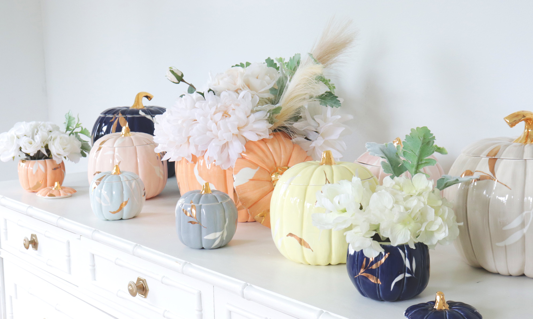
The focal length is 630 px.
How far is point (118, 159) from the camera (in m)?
1.407
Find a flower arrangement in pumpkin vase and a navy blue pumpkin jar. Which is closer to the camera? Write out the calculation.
Flower arrangement in pumpkin vase: at (256, 123), depth ≈ 117.5 cm
Navy blue pumpkin jar: at (130, 116), depth ≈ 158.8 cm
Comparison: 117.5 < 158.8
Closer: flower arrangement in pumpkin vase
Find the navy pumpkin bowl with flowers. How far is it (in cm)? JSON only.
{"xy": [390, 271], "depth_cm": 88.6}
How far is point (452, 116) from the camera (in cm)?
122.7
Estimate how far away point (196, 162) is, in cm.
125.9
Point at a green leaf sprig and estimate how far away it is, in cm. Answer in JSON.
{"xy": [76, 131], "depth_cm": 163.9}
